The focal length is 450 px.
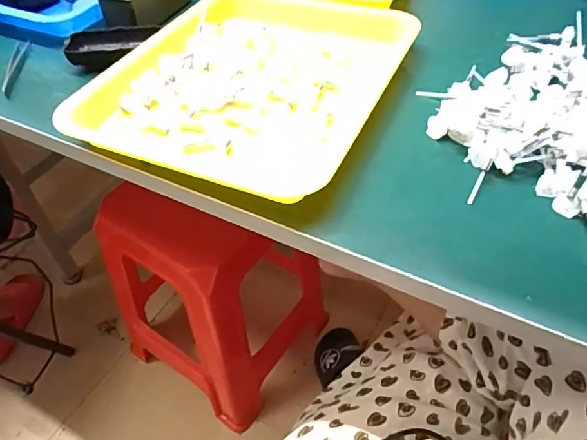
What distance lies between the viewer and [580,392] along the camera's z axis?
15.20 inches

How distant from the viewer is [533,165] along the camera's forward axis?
387 millimetres

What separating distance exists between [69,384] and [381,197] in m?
0.969

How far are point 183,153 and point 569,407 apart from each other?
0.401 metres

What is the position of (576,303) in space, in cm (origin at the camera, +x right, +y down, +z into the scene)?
(18.6, 5.6, 30.4)

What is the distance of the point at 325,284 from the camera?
1.140 metres

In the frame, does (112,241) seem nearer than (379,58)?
No

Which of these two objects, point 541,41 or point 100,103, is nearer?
point 100,103

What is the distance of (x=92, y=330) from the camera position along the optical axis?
1.112 metres

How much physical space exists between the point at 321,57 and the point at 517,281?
0.316m

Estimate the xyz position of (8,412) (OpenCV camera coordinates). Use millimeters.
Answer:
(-641, 433, 975)

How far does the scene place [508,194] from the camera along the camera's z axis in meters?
0.368

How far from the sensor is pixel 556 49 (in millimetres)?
502

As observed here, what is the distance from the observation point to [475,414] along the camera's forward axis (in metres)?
0.465

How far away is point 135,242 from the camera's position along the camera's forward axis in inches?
28.68

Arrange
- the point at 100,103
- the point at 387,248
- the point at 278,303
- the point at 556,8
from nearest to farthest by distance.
the point at 387,248
the point at 100,103
the point at 556,8
the point at 278,303

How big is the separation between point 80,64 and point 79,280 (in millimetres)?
870

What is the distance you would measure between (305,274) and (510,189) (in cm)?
60.1

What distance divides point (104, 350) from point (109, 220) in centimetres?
48.4

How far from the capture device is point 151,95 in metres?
0.456

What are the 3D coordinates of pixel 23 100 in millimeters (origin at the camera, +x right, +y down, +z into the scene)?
(-298, -131, 500)

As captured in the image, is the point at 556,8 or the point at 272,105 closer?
the point at 272,105

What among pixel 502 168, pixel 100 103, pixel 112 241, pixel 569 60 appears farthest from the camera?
pixel 112 241
